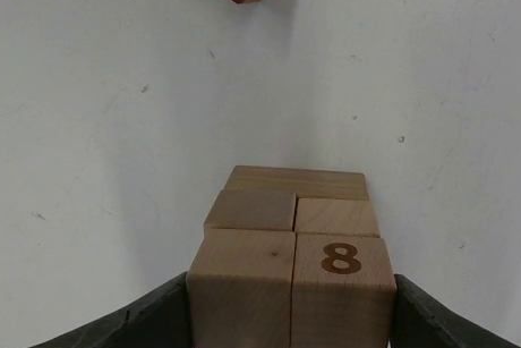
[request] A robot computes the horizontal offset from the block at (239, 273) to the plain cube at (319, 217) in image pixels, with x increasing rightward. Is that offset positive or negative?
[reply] positive
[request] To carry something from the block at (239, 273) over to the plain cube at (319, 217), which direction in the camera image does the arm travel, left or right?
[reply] right
